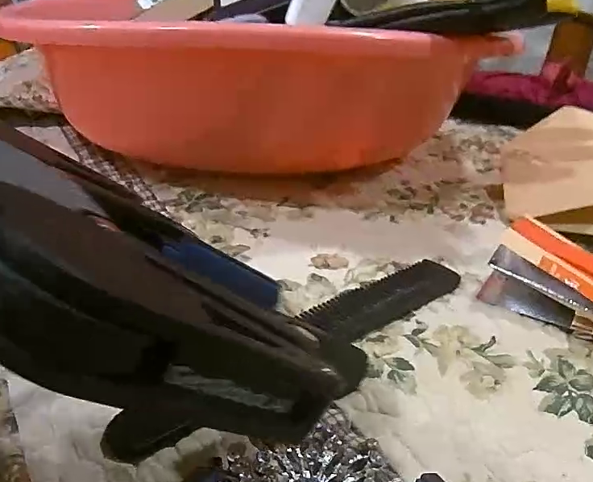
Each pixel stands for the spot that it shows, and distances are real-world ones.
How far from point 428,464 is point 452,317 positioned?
0.086 m

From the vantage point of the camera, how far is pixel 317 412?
0.418 feet

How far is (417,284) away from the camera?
0.264m

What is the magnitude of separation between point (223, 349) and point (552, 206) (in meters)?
0.268

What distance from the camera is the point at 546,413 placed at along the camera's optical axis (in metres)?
0.196

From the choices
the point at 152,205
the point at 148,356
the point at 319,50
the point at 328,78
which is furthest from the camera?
the point at 152,205

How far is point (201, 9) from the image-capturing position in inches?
15.70

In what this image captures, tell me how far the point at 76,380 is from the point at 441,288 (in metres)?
0.198

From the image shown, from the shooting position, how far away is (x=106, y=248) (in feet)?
0.349

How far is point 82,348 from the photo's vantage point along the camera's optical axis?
0.294 ft

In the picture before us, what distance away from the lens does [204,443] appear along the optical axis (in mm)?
176

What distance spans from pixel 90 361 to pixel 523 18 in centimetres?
24.2

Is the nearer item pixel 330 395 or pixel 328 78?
pixel 330 395

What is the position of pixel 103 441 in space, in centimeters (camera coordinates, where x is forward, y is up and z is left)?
(17.3, -6.0, 6.1)

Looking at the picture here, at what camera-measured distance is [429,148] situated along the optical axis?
0.448m

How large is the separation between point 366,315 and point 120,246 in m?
0.143

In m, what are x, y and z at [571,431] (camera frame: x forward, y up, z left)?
(0.188, -0.064, -0.097)

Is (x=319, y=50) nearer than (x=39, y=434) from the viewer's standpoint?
No

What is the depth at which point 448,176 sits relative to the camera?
398 mm

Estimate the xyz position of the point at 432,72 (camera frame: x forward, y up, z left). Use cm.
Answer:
(29.8, 8.9, -6.8)

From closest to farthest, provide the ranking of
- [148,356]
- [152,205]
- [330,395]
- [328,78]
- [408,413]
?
[148,356]
[330,395]
[408,413]
[328,78]
[152,205]

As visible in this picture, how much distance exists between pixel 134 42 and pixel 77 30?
3.4cm

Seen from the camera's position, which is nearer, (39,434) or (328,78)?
(39,434)
